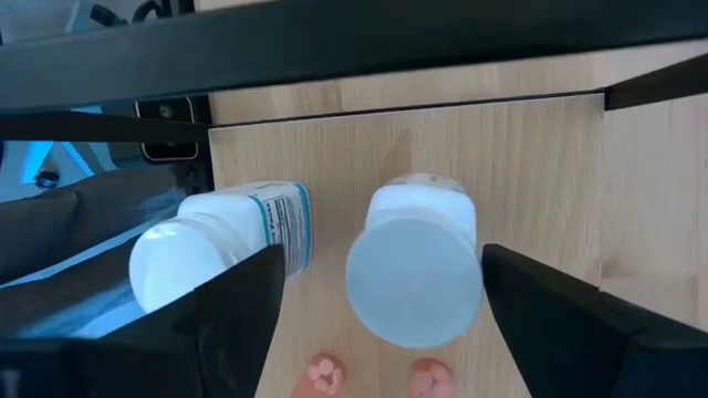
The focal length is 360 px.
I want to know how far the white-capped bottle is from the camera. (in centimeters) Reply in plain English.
That's 9.9 centimeters.
